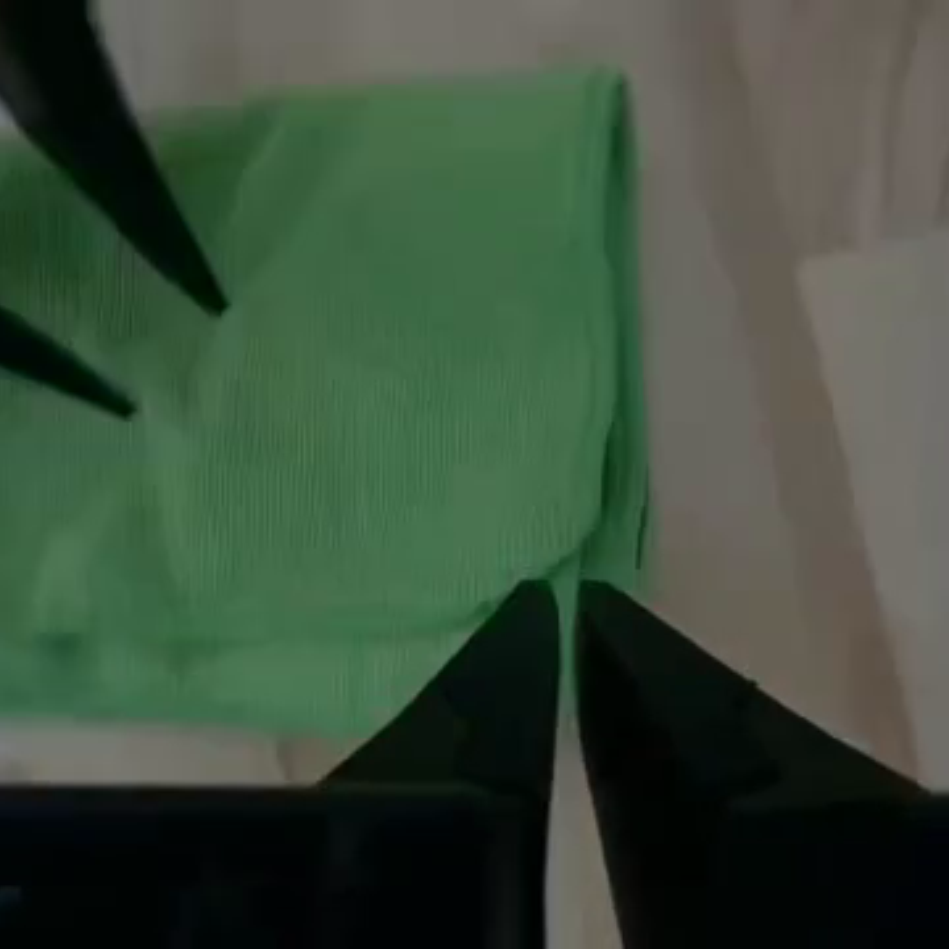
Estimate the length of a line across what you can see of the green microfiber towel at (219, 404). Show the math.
True size ≈ 15.1 cm
Edges: (204, 115), (236, 723)
Apparent size = √((236 - 204)² + (723 - 115)²) = 609 px
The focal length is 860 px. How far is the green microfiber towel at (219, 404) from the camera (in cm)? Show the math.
Distance from the camera = focal length · true size / apparent size = 860 · 15.1 / 609 = 21.3 cm
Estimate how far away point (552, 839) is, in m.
0.187
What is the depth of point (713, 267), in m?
0.195
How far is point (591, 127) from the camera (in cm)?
19.5
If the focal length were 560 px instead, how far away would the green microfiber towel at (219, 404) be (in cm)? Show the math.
Distance from the camera = focal length · true size / apparent size = 560 · 15.1 / 609 = 13.9 cm
